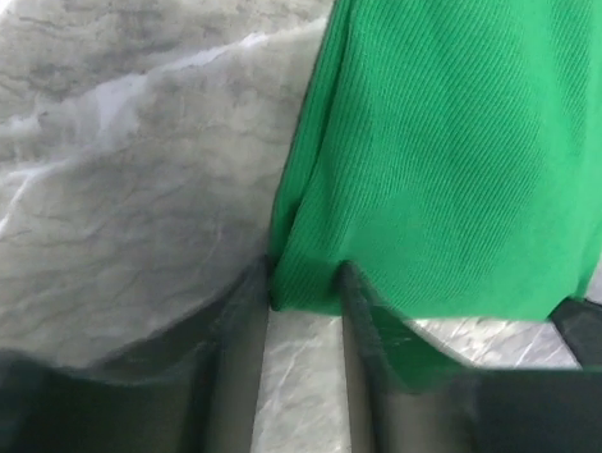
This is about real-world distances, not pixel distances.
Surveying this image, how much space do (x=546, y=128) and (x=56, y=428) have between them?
0.516 feet

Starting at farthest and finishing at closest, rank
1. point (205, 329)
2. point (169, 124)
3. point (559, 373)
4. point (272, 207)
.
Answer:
1. point (272, 207)
2. point (169, 124)
3. point (205, 329)
4. point (559, 373)

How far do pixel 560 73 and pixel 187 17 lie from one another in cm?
11.4

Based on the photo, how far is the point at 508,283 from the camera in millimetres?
192

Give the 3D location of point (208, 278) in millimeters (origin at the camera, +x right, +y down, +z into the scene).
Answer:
(-26, 15, 145)

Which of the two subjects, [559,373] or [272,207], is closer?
[559,373]

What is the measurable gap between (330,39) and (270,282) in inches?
2.69

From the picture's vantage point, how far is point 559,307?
0.752ft

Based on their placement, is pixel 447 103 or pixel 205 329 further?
pixel 447 103

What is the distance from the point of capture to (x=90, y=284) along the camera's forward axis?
0.416ft

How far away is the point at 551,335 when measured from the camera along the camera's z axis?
0.291m

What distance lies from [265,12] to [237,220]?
0.183 ft

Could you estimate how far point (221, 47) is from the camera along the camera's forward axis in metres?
0.121

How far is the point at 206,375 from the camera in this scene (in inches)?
2.88

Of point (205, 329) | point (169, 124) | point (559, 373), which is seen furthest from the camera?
point (169, 124)

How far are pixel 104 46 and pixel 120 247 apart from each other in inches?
1.89

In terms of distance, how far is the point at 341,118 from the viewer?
135 millimetres

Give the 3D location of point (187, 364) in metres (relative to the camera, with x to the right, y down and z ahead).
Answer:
(-0.017, 0.020, 0.074)

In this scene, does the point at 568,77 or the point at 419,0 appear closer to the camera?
the point at 419,0

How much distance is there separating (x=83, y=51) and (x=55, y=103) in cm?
1.2

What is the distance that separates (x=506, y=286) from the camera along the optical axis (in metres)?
0.193

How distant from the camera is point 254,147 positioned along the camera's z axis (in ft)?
0.447

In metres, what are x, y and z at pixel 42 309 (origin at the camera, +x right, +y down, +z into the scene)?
(-0.062, 0.020, 0.123)
